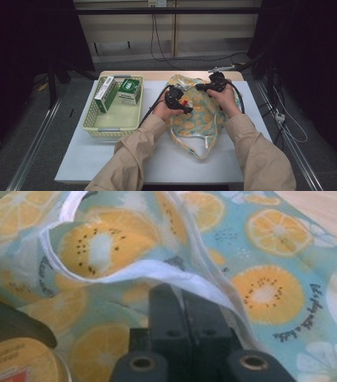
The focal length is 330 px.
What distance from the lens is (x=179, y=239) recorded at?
0.461 ft

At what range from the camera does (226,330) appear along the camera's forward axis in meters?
0.085

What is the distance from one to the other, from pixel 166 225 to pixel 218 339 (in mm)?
76

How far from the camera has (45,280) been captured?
6.14 inches

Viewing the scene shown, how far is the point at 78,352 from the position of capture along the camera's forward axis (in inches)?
6.21

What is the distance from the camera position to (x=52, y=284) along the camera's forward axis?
156mm

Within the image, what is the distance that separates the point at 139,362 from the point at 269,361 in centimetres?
2.9

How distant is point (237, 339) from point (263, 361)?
13mm

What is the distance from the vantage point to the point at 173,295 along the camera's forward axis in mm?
106

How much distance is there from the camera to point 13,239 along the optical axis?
151 mm

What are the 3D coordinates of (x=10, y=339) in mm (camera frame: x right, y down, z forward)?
(-77, 26, 155)

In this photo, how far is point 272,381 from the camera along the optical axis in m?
0.067

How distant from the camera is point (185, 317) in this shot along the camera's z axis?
0.094m

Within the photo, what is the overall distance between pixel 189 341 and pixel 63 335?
3.71 inches

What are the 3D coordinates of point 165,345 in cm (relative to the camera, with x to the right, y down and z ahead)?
(-0.1, 1.4, 8.0)

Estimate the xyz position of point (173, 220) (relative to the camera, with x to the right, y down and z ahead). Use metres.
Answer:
(0.002, -0.028, 0.144)

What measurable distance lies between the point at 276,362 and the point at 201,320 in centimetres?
2.3
